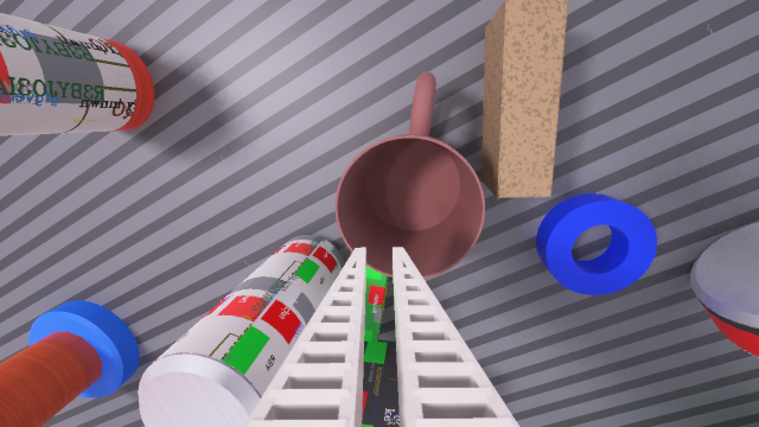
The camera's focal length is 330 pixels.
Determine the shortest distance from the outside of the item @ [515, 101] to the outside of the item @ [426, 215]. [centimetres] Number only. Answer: 0.9
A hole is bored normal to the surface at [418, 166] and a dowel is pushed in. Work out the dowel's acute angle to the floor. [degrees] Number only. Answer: 90
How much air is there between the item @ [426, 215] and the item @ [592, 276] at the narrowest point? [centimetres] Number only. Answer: 5.5
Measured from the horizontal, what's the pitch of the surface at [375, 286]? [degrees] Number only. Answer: 0
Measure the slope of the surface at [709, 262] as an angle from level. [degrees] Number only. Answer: 90
